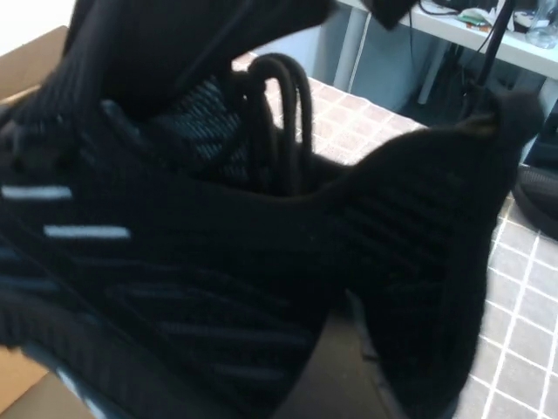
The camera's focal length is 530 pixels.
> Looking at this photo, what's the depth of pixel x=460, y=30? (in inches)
43.9 in from the camera.
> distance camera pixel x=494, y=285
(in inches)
The camera is 18.4 in from pixel x=494, y=285.
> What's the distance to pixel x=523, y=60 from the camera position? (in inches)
That's 40.3 in.
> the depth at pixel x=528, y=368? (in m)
0.404 m or so.
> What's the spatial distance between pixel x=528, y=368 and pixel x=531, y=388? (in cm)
1.8 cm
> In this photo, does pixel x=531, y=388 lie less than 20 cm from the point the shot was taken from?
nope
